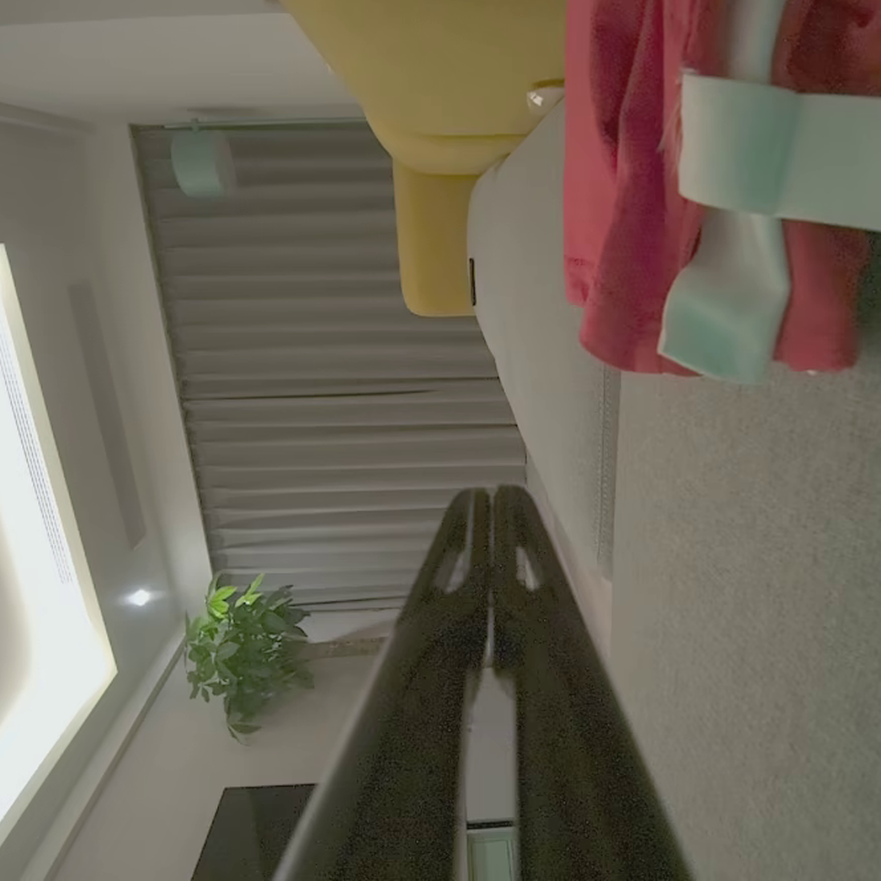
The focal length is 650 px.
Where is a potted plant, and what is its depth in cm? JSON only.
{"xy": [246, 637], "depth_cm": 344.1}
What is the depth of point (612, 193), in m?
0.179
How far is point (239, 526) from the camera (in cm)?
422.0
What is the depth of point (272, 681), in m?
3.552
